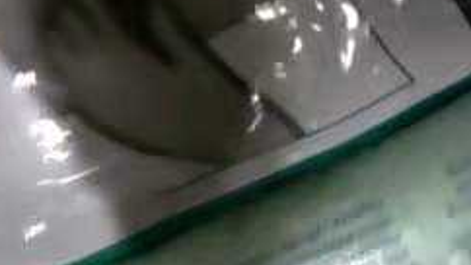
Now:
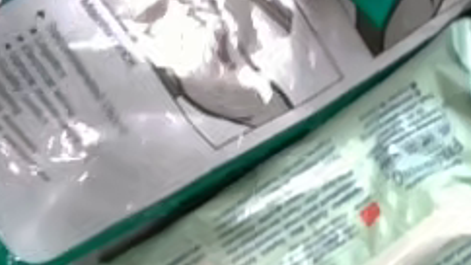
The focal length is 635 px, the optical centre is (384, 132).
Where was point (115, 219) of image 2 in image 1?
out of view
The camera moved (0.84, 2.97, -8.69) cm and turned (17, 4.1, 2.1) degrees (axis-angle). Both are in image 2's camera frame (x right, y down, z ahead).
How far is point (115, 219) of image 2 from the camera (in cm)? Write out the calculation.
In image 1: out of view, so can't triangulate
Estimated depth ≈ 16.9 cm
